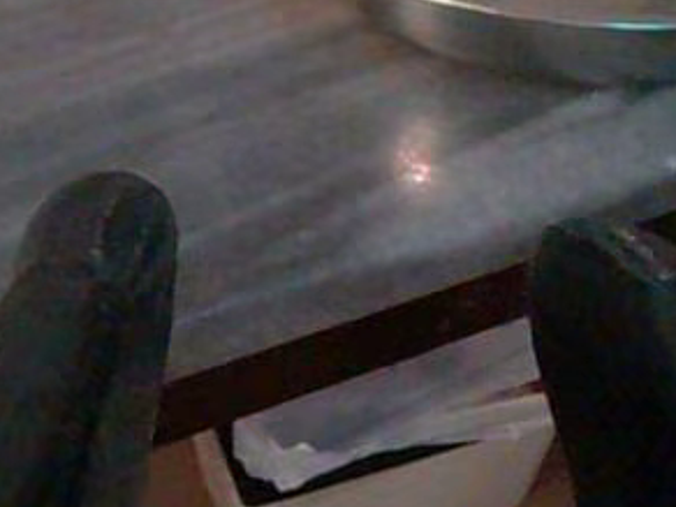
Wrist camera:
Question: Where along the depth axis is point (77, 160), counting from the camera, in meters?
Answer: The camera is 0.188 m from point (77, 160).

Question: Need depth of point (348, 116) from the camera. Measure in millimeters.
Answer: I'd estimate 199 mm.

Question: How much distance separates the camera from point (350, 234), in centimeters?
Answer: It's about 17.6 cm away.

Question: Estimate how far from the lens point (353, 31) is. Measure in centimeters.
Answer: 22.2 cm.

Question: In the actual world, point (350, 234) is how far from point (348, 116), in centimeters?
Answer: It's about 3.4 cm.

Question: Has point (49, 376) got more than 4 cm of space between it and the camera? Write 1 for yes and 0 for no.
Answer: 1

